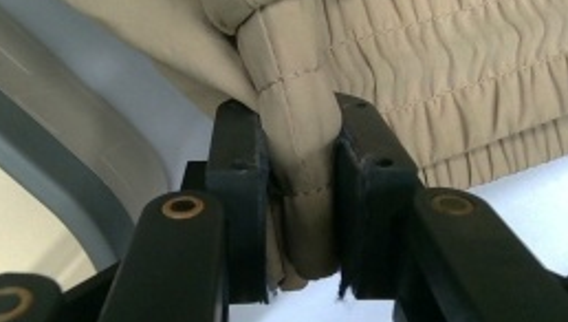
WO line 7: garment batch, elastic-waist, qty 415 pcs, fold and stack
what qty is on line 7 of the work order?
415 pcs
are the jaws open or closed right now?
They're closed on a fold of fabric.
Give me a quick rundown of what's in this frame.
A black two-jaw gripper is pinching a fold of tan fabric. More of the fabric, with a gathered elastic band, spreads across the top of the view over a pale surface. On the left there's a curved grey edge with a cream area beyond it.
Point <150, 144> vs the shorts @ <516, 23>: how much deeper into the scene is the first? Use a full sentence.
The depth of point <150, 144> exceeds that of the shorts @ <516, 23> by 1.0in.
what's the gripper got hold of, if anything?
It's holding a folded section of tan stitched fabric.
